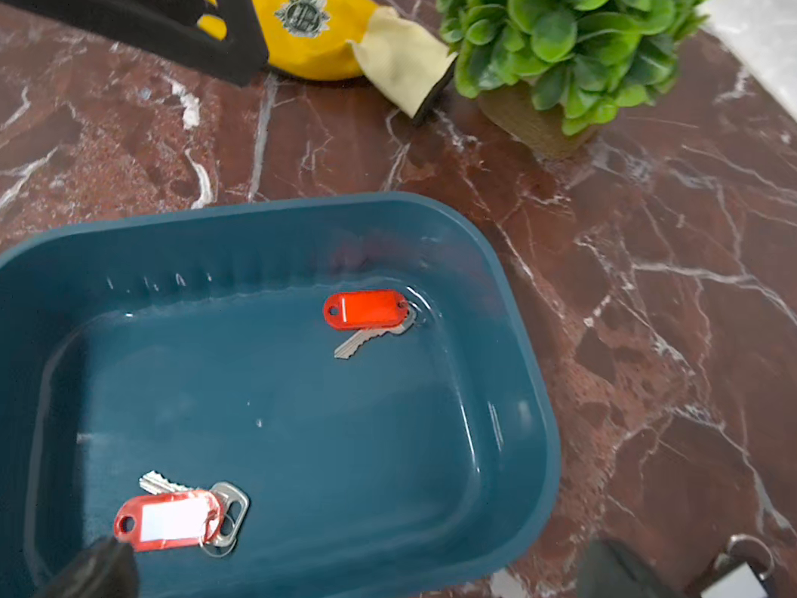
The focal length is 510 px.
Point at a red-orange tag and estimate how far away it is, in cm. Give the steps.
Pixel: (359, 310)
Opposite edges: (323, 312), (407, 307)
Apparent size = √((407 − 323)² + (312 − 307)²) = 84 px
Actual size ≈ 4.9 cm
Distance from the camera = focal length × actual size / apparent size = 510 × 4.9 / 84 = 29.8 cm
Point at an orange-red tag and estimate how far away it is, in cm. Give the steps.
Pixel: (158, 521)
Opposite edges: (113, 527), (223, 514)
Apparent size = √((223 − 113)² + (527 − 514)²) = 111 px
Actual size ≈ 5.0 cm
Distance from the camera = focal length × actual size / apparent size = 510 × 5.0 / 111 = 23.0 cm
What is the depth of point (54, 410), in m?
0.255
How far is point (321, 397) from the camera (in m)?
0.271
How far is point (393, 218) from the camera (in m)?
0.268
